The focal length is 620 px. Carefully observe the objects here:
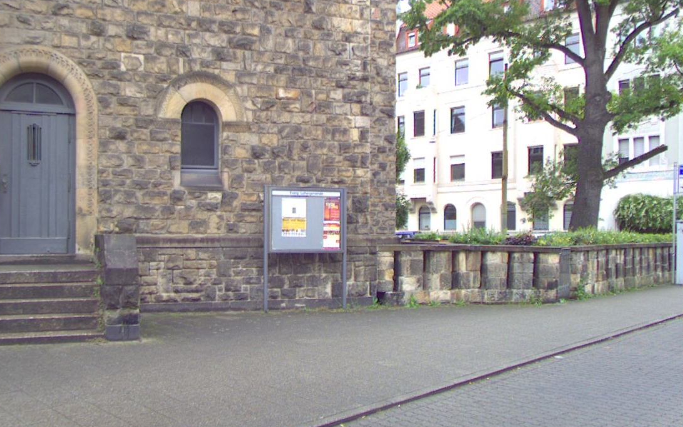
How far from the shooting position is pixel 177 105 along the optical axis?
9.76m

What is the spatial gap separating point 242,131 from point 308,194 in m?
1.49

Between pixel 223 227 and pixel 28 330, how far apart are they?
12.4ft

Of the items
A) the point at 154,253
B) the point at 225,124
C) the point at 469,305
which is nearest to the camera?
the point at 154,253

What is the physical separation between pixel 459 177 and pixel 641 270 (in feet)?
110

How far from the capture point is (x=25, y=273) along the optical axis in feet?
25.2

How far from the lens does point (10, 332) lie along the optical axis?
684cm

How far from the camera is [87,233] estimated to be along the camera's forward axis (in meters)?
9.11

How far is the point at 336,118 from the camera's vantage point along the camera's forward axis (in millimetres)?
10951

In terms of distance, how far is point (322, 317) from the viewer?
9.38 metres

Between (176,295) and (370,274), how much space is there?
3.46 m

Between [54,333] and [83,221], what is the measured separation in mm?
2543

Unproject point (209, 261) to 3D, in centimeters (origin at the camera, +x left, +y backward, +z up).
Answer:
(213, -982, -74)

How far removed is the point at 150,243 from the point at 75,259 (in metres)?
1.15

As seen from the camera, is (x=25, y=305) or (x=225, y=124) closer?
(x=25, y=305)

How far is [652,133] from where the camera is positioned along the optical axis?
1632 inches

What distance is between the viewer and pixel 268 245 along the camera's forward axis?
393 inches

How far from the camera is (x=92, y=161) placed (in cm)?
918

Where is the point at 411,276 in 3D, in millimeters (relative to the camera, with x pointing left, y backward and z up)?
(-1217, -11406, -1085)

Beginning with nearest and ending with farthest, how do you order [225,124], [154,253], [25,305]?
[25,305]
[154,253]
[225,124]

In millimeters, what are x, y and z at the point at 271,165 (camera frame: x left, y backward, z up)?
(1191, -10381, 770)

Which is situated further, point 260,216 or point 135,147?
point 260,216

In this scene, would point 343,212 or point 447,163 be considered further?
point 447,163
